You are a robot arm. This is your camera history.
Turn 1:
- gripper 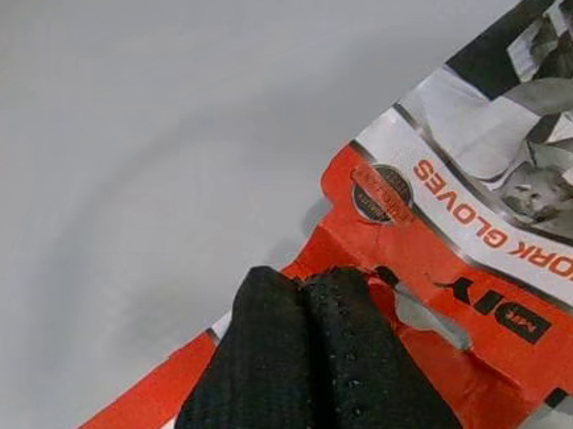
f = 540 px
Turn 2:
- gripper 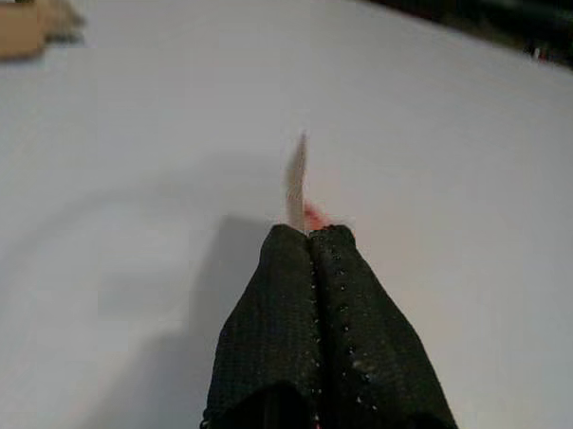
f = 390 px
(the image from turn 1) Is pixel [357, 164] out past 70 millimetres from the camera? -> yes
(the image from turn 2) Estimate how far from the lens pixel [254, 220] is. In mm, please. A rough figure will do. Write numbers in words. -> one hundred eighty-seven millimetres
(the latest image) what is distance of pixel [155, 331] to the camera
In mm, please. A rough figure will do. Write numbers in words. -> one hundred thirty-eight millimetres
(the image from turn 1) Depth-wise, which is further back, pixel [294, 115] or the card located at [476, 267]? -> pixel [294, 115]
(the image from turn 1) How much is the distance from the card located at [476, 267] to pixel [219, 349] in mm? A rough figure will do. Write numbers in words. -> fifty-seven millimetres
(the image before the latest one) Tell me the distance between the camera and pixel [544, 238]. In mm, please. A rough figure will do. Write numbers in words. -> one hundred five millimetres
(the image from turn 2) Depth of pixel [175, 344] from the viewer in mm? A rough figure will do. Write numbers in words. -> one hundred thirty-seven millimetres
